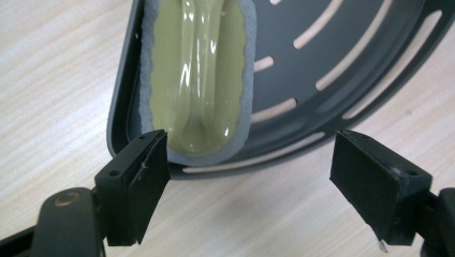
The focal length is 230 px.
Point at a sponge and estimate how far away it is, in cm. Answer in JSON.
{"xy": [195, 75], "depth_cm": 14.5}
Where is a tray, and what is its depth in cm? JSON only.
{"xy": [345, 59], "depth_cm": 20.2}
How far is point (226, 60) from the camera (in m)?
0.155
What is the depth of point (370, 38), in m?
0.202
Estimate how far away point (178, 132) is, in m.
0.150
